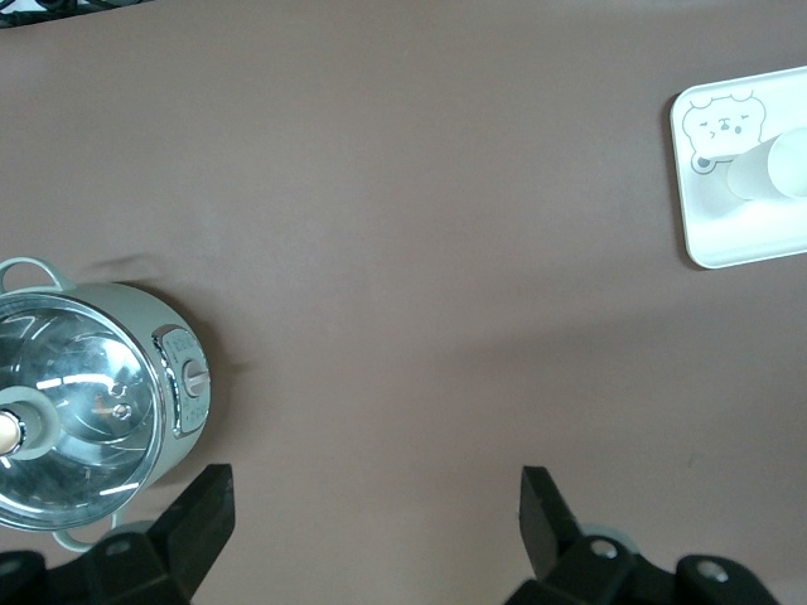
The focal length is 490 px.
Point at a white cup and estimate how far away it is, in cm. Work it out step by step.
Position in the image: (772, 170)
Edges: (767, 140), (767, 198)
Apparent size = 198 - 140 = 58 px
Real size ≈ 6.4 cm
Depth = focal length · real size / apparent size = 490 · 6.4 / 58 = 54.1 cm
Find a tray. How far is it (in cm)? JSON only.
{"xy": [721, 119], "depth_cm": 59.2}
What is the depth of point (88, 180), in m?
0.591
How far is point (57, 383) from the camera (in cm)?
49.6
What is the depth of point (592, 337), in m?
0.616
